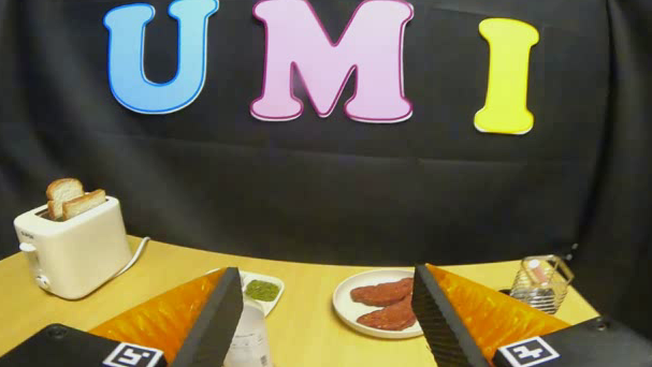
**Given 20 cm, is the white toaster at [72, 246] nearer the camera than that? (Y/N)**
N

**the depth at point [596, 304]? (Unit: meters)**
0.683 m

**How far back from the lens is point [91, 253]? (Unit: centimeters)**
51.5 cm

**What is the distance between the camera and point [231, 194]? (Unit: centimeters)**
79.3 cm

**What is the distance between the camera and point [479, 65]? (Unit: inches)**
26.8 in

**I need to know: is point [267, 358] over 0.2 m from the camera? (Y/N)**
Y

